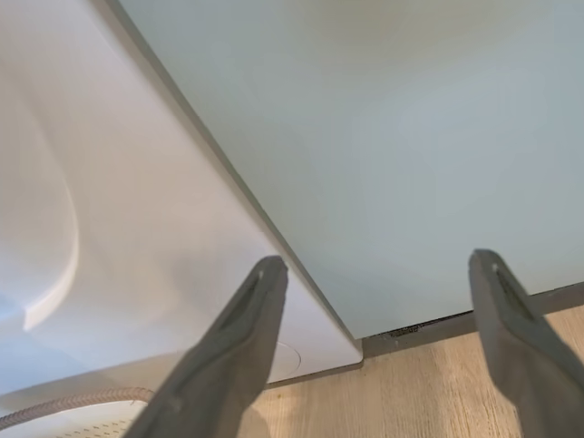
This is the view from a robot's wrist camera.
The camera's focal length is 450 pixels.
> How far does point column 292, row 128 lie from the point of view of this shot (inches)? No need to be exact. Write numbers in words.
Eleven inches.
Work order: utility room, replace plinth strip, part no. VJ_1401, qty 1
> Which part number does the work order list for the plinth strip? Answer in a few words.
Part no. VJ_1401
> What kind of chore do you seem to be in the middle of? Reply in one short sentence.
It looks like a laundry chore, though nothing is being held yet.
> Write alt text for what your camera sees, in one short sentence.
A gripper points down past a white appliance and a pale green panel towards a wood-look floor.
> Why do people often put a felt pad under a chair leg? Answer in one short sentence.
It keeps the chair from scratching the floor when it is moved.
> point column 256, row 215 or the pale green cabinet door @ column 481, row 110 nearer to camera
The pale green cabinet door @ column 481, row 110.
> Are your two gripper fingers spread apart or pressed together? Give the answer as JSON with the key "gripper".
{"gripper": "spread apart"}
